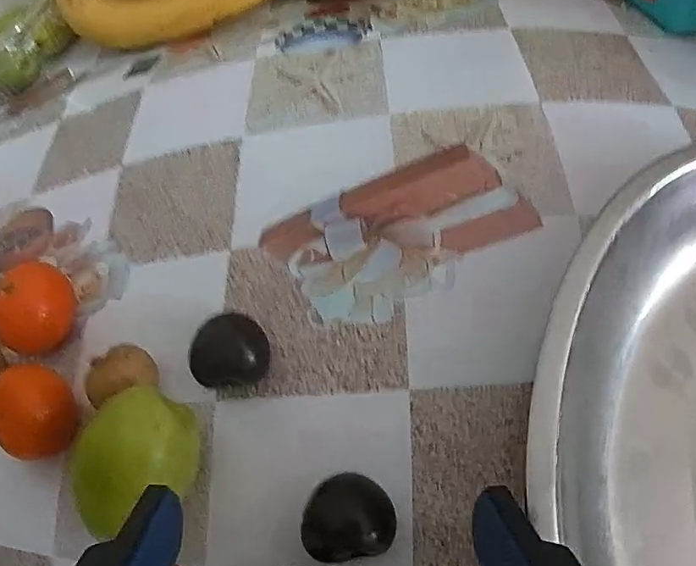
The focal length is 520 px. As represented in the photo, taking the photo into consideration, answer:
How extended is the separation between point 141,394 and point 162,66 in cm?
22.0

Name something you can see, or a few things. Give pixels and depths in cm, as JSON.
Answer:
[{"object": "metal bowl", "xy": [571, 320], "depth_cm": 12.7}, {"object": "green apple", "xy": [131, 456], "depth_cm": 13.1}]

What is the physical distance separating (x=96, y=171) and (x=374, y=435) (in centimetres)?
19.8

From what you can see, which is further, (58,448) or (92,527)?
(58,448)

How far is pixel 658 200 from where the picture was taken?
0.142 metres

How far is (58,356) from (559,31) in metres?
0.285

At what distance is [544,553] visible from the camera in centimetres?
8.0

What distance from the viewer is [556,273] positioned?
0.552 feet

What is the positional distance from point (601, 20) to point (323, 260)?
20.8 cm

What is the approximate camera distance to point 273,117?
233 millimetres

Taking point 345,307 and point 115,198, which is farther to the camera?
point 115,198

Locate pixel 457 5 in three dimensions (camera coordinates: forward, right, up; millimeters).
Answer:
(256, 61, 156)

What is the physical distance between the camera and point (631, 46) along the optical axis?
0.221 m

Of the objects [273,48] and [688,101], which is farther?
[273,48]

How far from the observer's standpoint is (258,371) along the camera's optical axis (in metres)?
0.162

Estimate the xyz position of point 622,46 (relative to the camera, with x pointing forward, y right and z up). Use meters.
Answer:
(0.222, 0.141, 0.127)

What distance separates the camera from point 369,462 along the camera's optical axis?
0.150m

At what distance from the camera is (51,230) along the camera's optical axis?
0.769 ft
